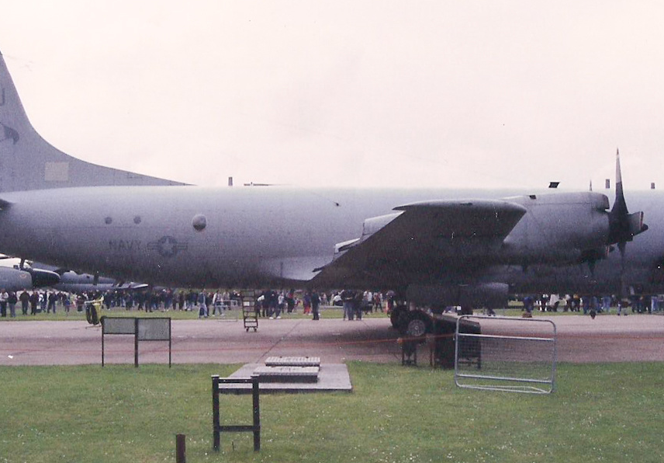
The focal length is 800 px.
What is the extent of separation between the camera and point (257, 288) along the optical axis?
22.9 metres

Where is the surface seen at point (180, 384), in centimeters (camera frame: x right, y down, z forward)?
(-242, 245, 1268)

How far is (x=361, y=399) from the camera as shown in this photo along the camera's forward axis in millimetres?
11244

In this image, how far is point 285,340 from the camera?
71.9 feet

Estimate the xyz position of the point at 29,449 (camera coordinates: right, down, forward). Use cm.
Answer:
(-312, 225, 813)

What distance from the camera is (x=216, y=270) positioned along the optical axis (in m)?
22.4

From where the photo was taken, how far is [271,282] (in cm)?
2252

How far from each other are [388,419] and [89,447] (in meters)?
3.53

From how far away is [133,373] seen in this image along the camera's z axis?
560 inches

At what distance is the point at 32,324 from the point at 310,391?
24.7 m

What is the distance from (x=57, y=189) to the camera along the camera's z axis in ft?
76.9

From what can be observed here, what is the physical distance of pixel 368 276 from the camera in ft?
66.9

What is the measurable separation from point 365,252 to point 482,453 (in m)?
11.1

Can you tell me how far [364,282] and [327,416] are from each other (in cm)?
1086

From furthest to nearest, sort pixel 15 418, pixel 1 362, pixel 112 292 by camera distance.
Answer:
pixel 112 292
pixel 1 362
pixel 15 418

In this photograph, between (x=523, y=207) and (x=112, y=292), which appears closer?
(x=523, y=207)

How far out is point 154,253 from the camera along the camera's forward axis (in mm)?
22170

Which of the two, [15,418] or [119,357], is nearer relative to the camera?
[15,418]

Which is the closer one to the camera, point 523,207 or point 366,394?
point 366,394

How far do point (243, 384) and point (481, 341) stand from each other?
5.70m

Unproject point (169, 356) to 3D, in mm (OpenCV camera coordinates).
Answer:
(-3125, 2395, 15277)

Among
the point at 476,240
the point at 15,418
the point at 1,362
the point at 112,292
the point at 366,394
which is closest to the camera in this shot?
the point at 15,418

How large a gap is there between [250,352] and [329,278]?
131 inches
